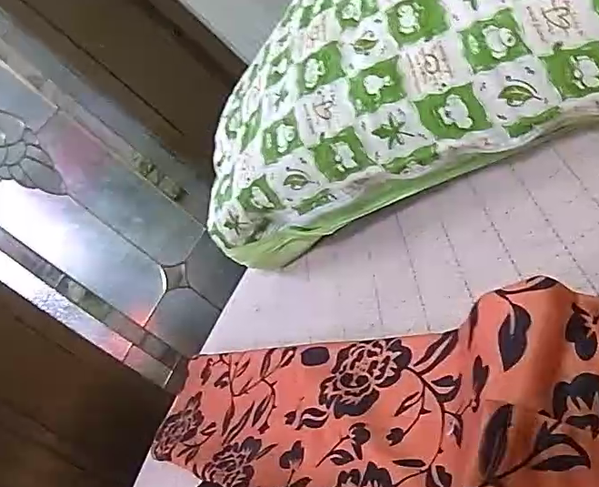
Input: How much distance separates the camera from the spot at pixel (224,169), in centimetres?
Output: 55.9 centimetres.
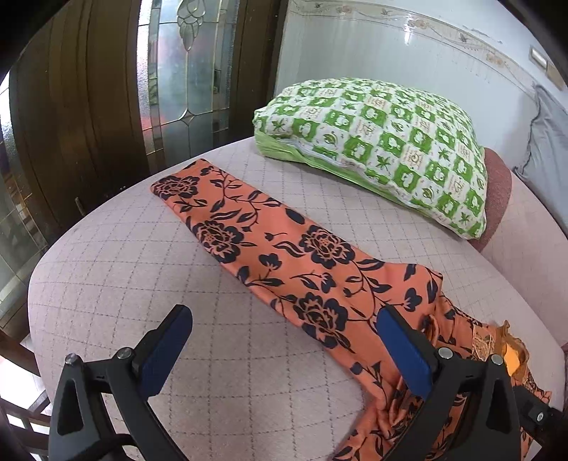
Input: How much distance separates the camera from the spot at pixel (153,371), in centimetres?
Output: 6.3 centimetres.
